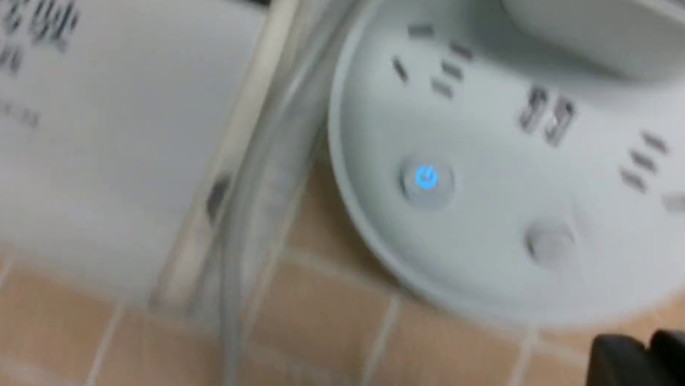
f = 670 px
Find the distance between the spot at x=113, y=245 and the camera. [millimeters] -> 210 mm
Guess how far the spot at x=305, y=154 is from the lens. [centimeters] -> 23.3 cm
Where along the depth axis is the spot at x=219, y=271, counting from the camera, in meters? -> 0.235 m
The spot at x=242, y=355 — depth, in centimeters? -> 23.7 cm
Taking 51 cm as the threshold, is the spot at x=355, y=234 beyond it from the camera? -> No
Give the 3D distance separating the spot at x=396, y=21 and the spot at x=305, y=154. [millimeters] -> 57 mm
